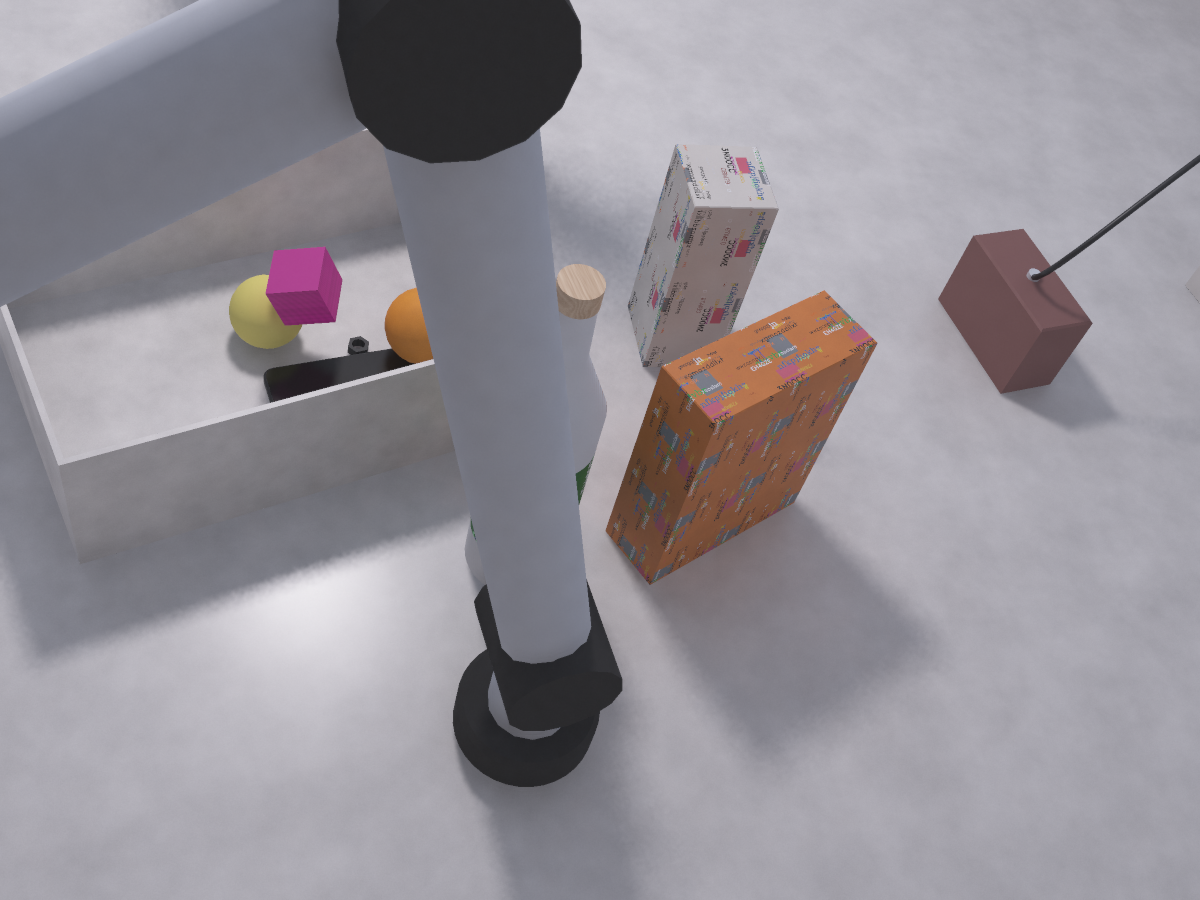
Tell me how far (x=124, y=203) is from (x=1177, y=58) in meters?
1.571

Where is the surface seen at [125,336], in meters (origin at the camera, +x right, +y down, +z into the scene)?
(-0.388, -0.093, 1.092)

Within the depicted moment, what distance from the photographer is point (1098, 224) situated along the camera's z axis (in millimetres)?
1433

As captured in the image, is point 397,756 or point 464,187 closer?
point 464,187

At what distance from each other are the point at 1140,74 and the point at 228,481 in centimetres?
123.7

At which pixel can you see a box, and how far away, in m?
(735,433), 0.920 m

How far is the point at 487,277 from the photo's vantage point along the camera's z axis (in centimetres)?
52.1

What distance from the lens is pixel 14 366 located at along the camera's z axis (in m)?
0.986

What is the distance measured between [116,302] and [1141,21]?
1.316m

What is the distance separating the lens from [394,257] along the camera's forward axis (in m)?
1.203

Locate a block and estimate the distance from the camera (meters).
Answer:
[304,286], 1.029 meters

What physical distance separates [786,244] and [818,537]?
0.348m

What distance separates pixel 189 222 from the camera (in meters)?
1.109

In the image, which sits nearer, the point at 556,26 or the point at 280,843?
the point at 556,26

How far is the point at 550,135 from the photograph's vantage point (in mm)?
1352

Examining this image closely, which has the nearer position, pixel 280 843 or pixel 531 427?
pixel 531 427

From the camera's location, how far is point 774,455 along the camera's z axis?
100.3 cm

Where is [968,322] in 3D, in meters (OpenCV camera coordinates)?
(0.350, -0.121, 1.271)

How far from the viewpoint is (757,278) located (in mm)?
1281
